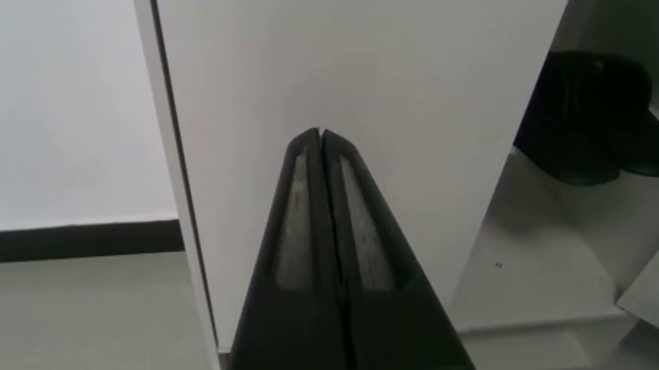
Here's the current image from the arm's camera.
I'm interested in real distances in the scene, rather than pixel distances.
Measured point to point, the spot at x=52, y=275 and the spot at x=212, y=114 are 57.1cm apart.
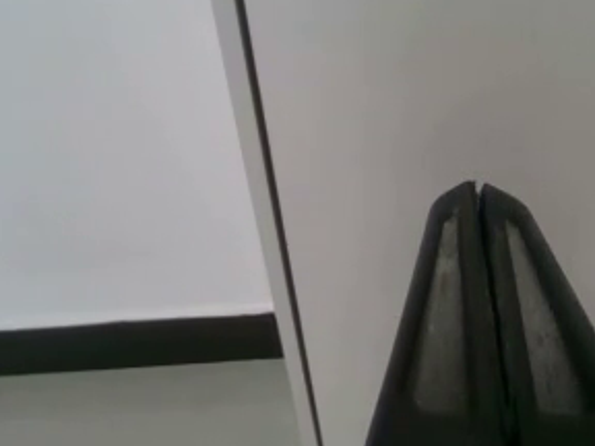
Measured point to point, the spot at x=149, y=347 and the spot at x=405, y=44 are 59.5cm apart.
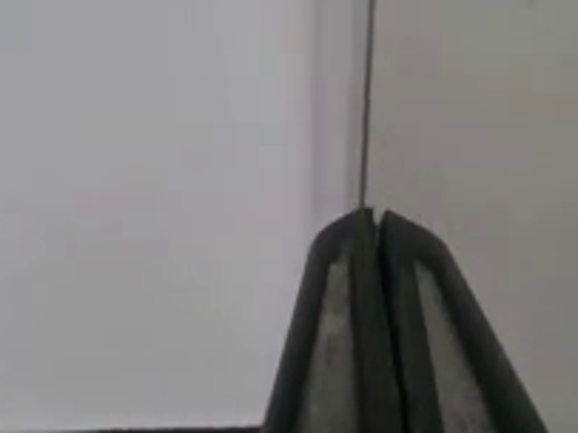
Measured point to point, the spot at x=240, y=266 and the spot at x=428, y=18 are 48.2cm apart.
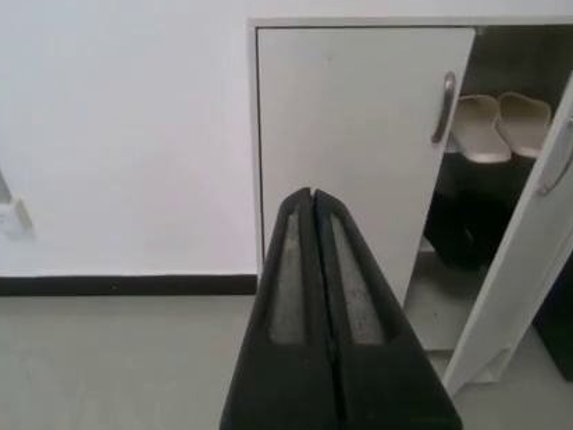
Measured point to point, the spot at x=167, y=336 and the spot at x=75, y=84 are 57.4cm apart.
